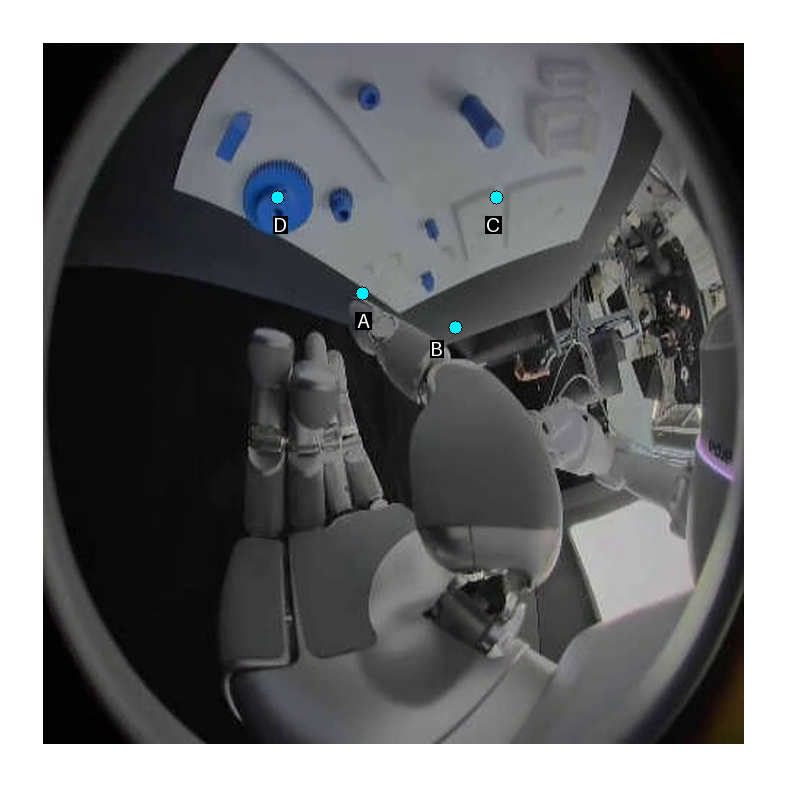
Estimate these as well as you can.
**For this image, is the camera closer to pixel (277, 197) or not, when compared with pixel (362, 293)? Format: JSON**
{"estimate": true}

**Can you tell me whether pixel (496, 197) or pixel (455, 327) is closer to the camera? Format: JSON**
{"estimate": "pixel (496, 197)"}

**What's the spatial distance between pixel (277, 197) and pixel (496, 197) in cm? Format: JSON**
{"estimate_cm": 21.8}

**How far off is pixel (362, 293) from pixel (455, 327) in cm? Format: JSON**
{"estimate_cm": 39.0}

